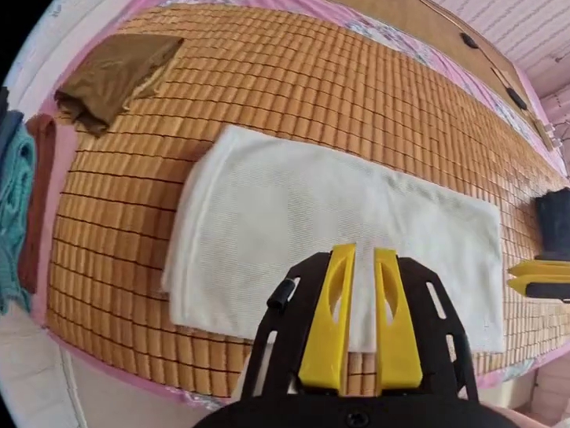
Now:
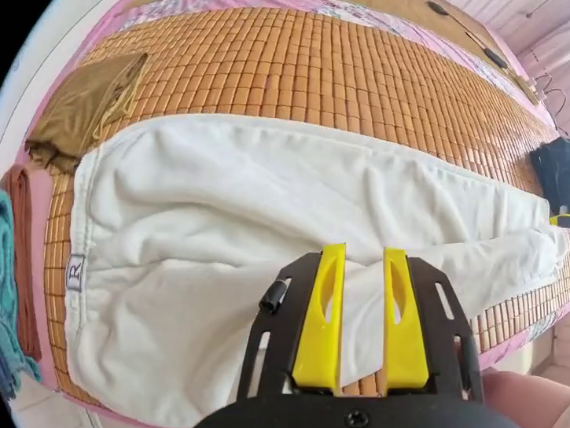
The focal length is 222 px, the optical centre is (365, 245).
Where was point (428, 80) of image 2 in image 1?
[444, 113]
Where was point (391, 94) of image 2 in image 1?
[405, 122]
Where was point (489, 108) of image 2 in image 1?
[501, 148]
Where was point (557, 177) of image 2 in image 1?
[557, 226]
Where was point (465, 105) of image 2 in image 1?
[477, 142]
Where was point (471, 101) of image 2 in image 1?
[483, 140]
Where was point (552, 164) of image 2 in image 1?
[553, 212]
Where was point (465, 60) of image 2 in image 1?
[485, 98]
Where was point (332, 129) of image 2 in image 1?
[344, 148]
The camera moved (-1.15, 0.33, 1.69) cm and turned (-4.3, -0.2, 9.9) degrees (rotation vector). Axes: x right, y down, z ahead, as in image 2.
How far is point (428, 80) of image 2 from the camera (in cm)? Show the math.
Match in image 1: (444, 113)
Lens distortion: too large to triangulate
Depth ≈ 45.5 cm
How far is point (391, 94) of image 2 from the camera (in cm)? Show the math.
Match in image 1: (405, 122)
Lens distortion: too large to triangulate
Depth ≈ 39.2 cm
